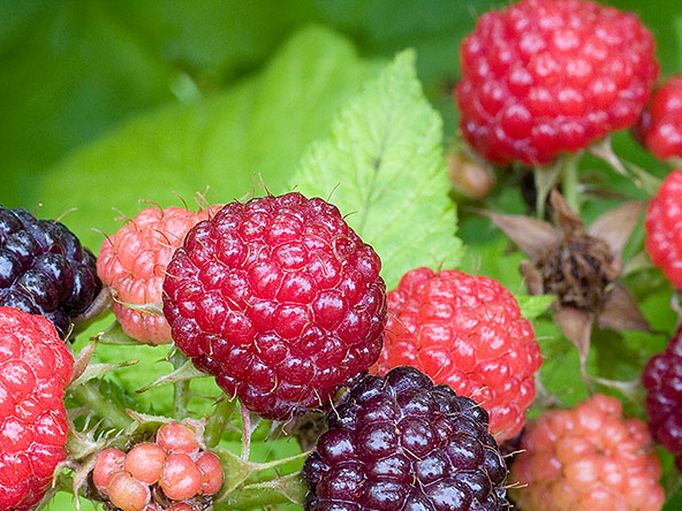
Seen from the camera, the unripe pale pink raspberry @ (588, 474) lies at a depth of ten centimetres.
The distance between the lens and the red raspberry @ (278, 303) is eight centimetres.
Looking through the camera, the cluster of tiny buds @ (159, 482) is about eight centimetres away.
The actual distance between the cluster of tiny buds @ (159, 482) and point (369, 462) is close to one centimetre.
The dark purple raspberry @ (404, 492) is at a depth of eight centimetres.
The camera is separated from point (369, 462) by eight centimetres.
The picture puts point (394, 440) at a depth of eight centimetres.
